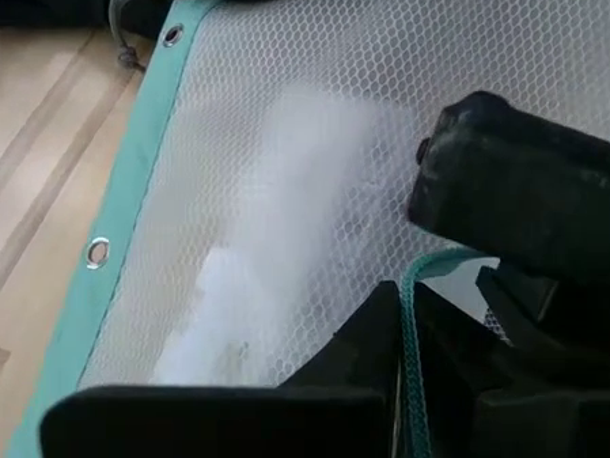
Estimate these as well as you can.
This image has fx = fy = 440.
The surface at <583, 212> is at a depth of 7.5 cm.
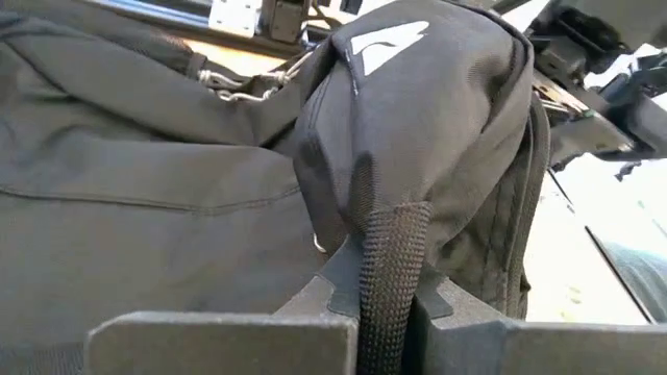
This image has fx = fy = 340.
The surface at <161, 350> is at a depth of 3.5 cm.
